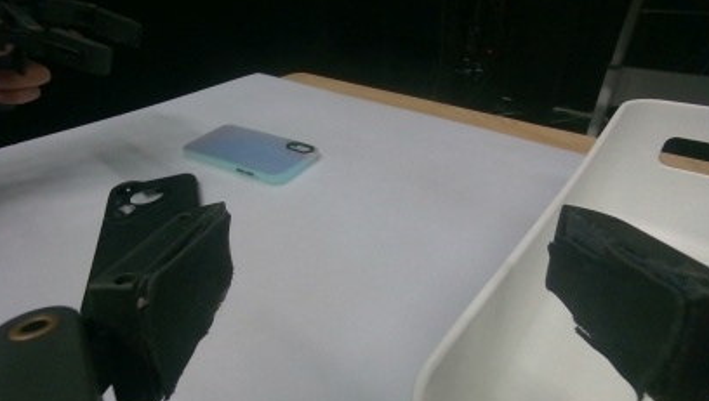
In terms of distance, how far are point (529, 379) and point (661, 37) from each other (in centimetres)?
164.2

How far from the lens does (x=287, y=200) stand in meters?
0.337

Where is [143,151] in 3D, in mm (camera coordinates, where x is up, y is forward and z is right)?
(56, 431, -244)

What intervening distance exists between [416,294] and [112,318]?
0.660 ft

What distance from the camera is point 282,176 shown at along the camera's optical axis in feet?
1.184

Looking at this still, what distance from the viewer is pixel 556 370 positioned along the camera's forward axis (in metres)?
0.193

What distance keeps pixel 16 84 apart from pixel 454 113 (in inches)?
19.11

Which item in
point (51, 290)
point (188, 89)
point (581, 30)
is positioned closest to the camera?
point (51, 290)

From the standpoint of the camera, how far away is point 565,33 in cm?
146.7

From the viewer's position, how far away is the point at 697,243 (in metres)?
0.262

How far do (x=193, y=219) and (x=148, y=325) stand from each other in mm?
27

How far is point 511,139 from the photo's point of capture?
1.381ft

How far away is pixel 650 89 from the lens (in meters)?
1.368

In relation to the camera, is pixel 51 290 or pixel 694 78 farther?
pixel 694 78

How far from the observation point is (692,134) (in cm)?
23.6

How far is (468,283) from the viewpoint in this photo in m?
0.247

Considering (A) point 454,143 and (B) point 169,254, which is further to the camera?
(A) point 454,143

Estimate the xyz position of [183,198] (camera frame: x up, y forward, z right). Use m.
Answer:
(0.001, 0.327, -0.149)

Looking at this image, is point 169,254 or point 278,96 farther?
point 278,96

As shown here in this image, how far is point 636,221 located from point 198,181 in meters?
0.377

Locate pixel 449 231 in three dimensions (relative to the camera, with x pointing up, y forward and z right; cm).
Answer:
(-2.4, 29.2, 7.3)

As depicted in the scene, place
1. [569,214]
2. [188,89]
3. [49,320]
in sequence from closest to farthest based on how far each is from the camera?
[49,320]
[569,214]
[188,89]

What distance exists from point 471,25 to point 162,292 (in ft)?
6.684
